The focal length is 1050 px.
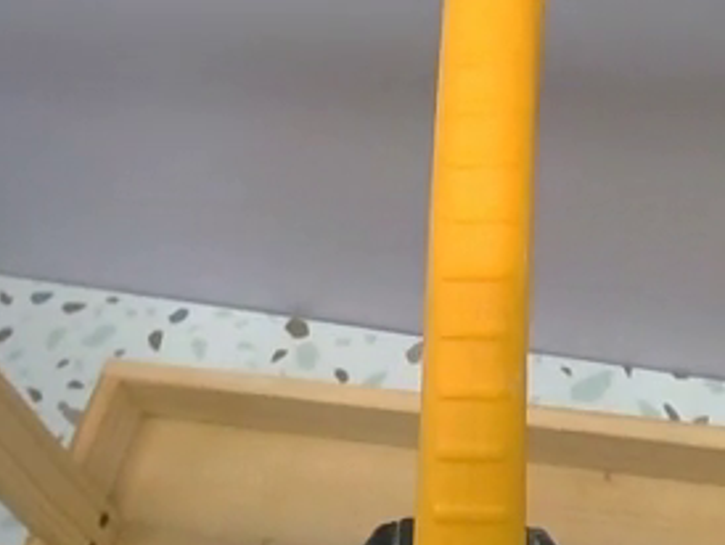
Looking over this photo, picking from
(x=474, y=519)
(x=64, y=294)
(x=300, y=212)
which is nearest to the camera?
(x=474, y=519)

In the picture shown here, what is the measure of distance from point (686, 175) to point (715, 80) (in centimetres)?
6.7

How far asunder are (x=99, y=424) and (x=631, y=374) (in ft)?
1.185

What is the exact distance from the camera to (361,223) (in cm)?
69.0

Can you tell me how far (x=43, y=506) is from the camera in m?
0.615

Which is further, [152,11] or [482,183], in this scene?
[152,11]

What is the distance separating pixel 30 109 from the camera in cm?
71.0

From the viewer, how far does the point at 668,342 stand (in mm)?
683

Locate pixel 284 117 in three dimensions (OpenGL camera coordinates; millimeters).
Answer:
(-44, 89, -638)

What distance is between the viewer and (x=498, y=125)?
10.5 centimetres

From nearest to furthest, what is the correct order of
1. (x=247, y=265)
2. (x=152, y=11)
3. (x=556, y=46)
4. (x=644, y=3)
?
1. (x=644, y=3)
2. (x=556, y=46)
3. (x=152, y=11)
4. (x=247, y=265)

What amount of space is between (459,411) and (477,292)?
0.038 ft

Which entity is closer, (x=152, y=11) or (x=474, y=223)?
(x=474, y=223)

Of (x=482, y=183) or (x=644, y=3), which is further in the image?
(x=644, y=3)

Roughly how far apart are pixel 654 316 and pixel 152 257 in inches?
14.60

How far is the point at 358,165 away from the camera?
0.648m

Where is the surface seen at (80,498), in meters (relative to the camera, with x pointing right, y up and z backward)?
(-0.173, -0.140, -0.651)

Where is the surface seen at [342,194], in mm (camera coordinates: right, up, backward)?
(-11, 47, -675)

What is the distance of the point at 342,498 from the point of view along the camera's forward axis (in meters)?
0.680

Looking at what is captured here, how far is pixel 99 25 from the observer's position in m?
0.630

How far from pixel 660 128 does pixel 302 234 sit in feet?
0.863

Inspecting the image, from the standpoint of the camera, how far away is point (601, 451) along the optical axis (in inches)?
25.15
